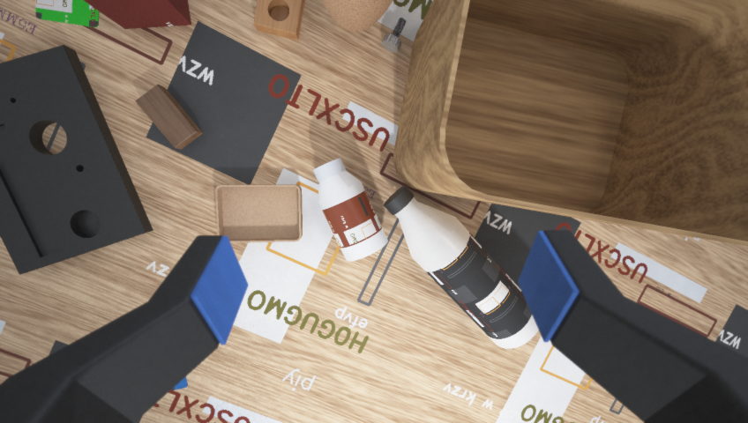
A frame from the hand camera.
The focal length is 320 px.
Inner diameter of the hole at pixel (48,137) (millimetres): 32 mm
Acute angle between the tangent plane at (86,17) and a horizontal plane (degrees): 0 degrees
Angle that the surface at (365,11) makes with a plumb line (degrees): 5 degrees
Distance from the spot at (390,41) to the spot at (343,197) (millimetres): 163 mm
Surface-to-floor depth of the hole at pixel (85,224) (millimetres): 9 mm
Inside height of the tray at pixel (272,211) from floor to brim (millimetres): 12 mm
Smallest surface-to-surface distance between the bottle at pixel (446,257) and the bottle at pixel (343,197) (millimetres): 10 mm
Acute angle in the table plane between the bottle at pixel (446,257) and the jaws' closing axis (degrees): 47 degrees
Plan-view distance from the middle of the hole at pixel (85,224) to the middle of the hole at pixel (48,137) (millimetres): 86 mm
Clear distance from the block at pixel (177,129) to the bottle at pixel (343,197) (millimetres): 118 mm
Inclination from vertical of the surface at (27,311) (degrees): 90 degrees
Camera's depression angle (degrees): 82 degrees
